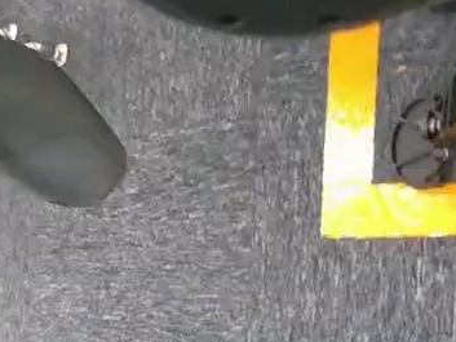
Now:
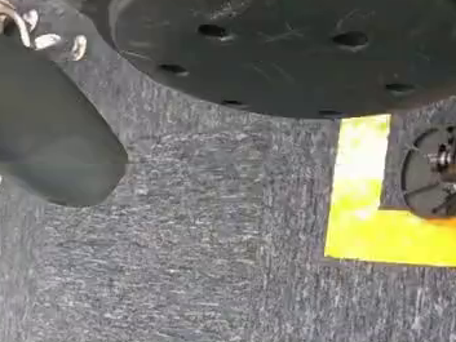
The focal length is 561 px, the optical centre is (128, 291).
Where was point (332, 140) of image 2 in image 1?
[319, 121]
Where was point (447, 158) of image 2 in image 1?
[436, 124]
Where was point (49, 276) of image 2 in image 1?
[44, 284]
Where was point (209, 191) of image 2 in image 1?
[200, 184]
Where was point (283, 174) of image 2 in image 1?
[273, 160]
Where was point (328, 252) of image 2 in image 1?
[324, 232]
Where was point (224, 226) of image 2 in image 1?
[217, 217]
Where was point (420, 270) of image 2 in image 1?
[418, 241]
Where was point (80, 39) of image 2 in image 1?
[61, 47]
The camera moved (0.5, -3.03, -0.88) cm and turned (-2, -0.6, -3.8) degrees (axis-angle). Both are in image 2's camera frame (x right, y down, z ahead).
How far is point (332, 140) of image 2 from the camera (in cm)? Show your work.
Match in image 1: (319, 121)
Lens distortion: small
Corrected for the turn = (319, 121) rotated by (2, 0.6, 3.8) degrees = (339, 112)
Disparity in y = 112 - 140 = -28 px
Pixels from centre = 112 - 291 = -179 px
Depth = (focal length × move down - pixels from centre × move ahead) / disparity = (561 × (-3.03) - (-179) × (-0.88)) / (-28) = (-1699.83 - 157.52) / (-28) = -1857.35 / (-28) = 66.3 cm
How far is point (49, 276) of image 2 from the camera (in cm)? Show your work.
Match in image 1: (44, 284)
Lens distortion: small
Corrected for the turn = (44, 284) rotated by (2, 0.6, 3.8) degrees = (51, 259)
Disparity in y = 259 - 276 = -17 px
Pixels from centre = 259 - 291 = -32 px
Depth = (focal length × move down - pixels from centre × move ahead) / disparity = (561 × (-3.03) - (-32) × (-0.88)) / (-17) = (-1699.83 - 28.16) / (-17) = -1727.99 / (-17) = 101.6 cm
